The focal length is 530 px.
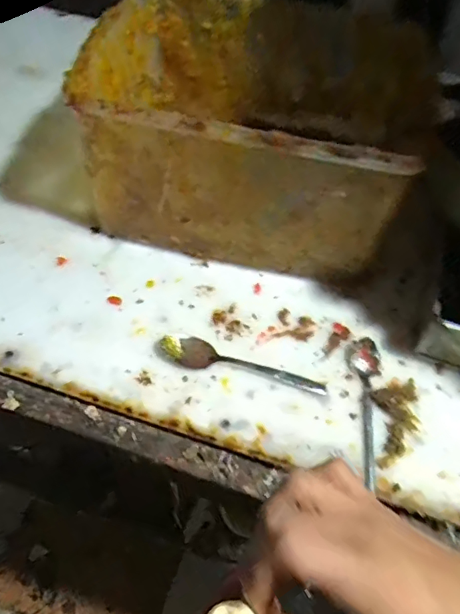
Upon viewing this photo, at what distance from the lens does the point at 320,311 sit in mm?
615

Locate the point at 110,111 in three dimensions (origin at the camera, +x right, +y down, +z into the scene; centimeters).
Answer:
(-11.5, -18.7, 50.9)

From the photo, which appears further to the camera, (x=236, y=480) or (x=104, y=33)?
(x=104, y=33)

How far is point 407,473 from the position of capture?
496mm

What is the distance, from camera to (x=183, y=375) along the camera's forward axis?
0.544m

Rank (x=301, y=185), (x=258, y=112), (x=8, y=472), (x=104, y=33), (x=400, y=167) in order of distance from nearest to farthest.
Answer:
(x=400, y=167) < (x=301, y=185) < (x=104, y=33) < (x=258, y=112) < (x=8, y=472)

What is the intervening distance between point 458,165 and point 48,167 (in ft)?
1.671

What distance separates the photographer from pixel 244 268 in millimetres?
643

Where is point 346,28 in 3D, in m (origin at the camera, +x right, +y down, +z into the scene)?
(0.146, -0.348, 0.667)

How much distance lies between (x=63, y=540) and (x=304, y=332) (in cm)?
98.1

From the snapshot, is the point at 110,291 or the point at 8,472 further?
the point at 8,472

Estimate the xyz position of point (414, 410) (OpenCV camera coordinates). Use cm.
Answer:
(18.7, 10.5, 53.9)

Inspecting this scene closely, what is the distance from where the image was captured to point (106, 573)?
1266 millimetres

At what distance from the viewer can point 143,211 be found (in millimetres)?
607

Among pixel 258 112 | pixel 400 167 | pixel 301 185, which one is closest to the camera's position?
pixel 400 167

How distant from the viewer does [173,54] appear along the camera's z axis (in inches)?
29.55

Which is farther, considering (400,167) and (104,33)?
(104,33)

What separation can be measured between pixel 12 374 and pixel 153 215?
0.749 ft

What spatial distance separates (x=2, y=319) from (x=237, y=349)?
255mm

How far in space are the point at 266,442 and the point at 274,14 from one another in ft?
1.777

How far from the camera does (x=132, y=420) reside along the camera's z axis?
519 mm

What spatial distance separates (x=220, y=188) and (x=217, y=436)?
0.834ft

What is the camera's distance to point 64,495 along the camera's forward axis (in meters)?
1.273
